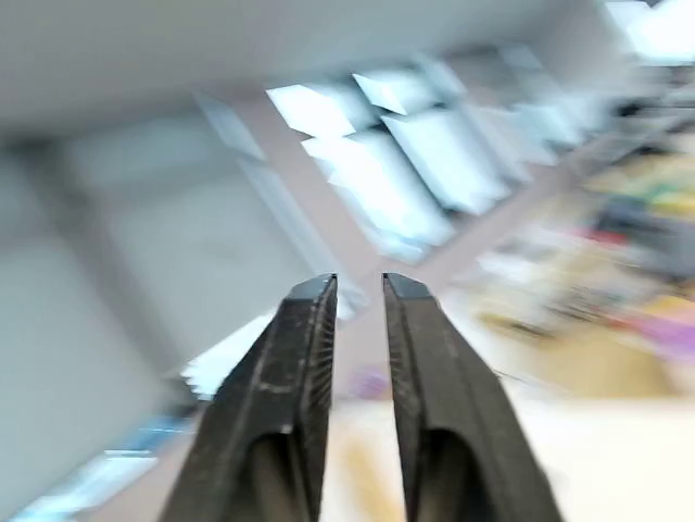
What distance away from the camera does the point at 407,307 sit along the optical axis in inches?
2.92

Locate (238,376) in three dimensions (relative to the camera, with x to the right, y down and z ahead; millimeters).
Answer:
(-22, 20, 63)

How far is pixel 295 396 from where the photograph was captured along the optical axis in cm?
5.9

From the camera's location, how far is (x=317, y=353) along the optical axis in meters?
0.067

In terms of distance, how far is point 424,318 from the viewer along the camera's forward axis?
0.072 metres

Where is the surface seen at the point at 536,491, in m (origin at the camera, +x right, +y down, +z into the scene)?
(0.027, 0.033, 0.050)

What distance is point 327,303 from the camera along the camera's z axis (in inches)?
3.13

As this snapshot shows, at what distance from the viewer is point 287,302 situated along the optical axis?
0.075m

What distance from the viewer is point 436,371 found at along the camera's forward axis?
63 mm

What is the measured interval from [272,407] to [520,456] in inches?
1.66

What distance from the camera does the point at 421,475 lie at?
61mm

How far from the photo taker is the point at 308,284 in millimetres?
84

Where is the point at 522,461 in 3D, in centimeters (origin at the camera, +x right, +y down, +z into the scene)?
(2.7, 3.1, 5.3)
